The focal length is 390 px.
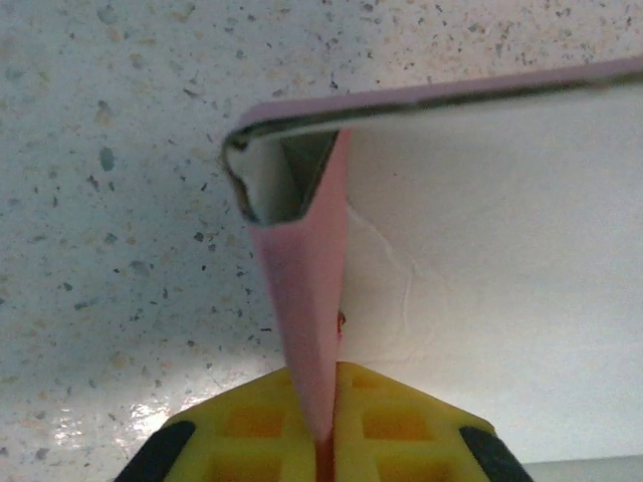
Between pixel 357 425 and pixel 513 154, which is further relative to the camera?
pixel 513 154

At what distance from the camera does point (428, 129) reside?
11.4cm

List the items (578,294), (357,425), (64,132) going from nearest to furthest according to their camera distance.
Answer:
(357,425)
(64,132)
(578,294)

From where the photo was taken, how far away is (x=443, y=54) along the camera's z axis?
0.404 ft

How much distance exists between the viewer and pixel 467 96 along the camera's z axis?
0.12 m

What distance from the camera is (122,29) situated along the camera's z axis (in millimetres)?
94

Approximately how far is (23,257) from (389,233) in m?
0.10

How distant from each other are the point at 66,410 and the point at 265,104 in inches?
3.79

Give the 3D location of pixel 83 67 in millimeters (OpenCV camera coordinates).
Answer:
(-57, -41, 92)

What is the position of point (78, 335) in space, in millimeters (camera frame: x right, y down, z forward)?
(-62, 24, 99)

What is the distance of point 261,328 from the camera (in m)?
0.12

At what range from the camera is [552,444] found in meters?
0.15

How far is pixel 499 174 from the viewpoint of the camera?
0.395 feet

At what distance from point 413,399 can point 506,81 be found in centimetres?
11.1

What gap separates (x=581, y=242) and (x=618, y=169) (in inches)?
1.03

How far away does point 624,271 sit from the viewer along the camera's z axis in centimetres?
13.8

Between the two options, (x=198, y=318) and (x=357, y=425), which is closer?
(x=357, y=425)
